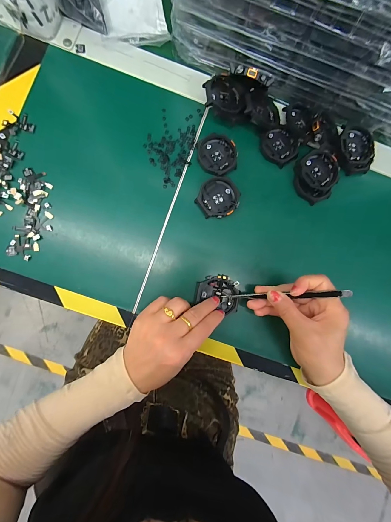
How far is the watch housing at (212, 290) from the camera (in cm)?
28.3
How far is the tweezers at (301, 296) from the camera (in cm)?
25.5
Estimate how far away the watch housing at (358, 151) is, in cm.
30.8
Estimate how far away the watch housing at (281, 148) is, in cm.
30.9
